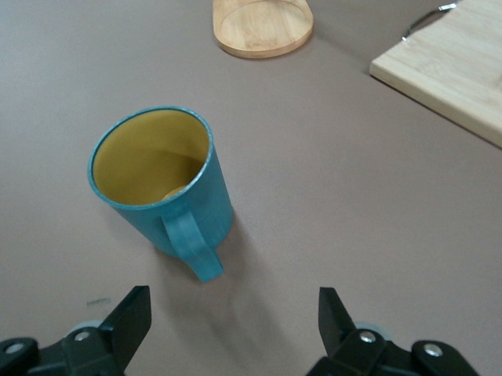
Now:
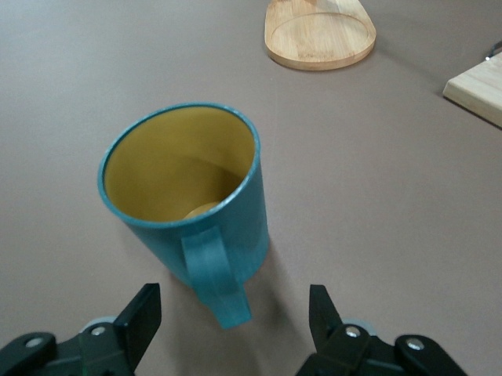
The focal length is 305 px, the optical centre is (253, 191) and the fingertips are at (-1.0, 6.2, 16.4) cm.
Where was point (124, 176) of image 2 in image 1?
[109, 171]
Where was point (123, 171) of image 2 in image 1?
[107, 166]
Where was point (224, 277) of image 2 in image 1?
[197, 241]
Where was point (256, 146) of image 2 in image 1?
[210, 139]
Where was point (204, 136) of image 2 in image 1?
[168, 133]
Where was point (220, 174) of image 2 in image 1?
[184, 161]
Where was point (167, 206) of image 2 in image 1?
[146, 191]
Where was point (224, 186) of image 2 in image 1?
[189, 171]
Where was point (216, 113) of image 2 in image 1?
[176, 115]
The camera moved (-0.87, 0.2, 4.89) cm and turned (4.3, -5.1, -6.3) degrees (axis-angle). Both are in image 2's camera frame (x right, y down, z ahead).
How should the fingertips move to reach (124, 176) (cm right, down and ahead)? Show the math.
Same point in image 1: (109, 171)
Lens distortion: small, but the point shifts too little to triangulate reliably
Estimated depth: about 16.8 cm
Right of the camera = (x - centre x) * depth / focal length = (124 - 253) * 16.8 / 305 = -7.1 cm
Down from the camera = (y - centre y) * depth / focal length = (176 - 191) * 16.8 / 305 = -0.8 cm
From the fingertips = (right, down, depth) - fingertips = (-7.1, -0.8, 16.8) - (-1.0, 6.2, 16.4) = (-6.1, -7.0, 0.4) cm
Between the fingers? no
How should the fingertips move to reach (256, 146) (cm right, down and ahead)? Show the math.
Same point in image 1: (210, 139)
Lens distortion: small
Without the rotation = (210, 139) rotated by (-4.3, 5.1, 6.3) degrees = (242, 160)
Parallax in x = 242 - 256 = -14 px
Pixels from centre = 242 - 253 = -11 px
Depth = (focal length * move right - pixels from centre * move ahead) / parallax = (305 * (-0.87) - (-11) * 4.89) / (-14) = (-265.35 - (-53.79)) / (-14) = -211.56 / (-14) = 15.1 cm
Right of the camera = (x - centre x) * depth / focal length = (256 - 253) * 15.1 / 305 = 0.1 cm
Down from the camera = (y - centre y) * depth / focal length = (146 - 191) * 15.1 / 305 = -2.2 cm
From the fingertips = (right, down, depth) - fingertips = (0.1, -2.2, 15.1) - (-1.0, 6.2, 16.4) = (1.1, -8.4, -1.3) cm
Between the fingers? no
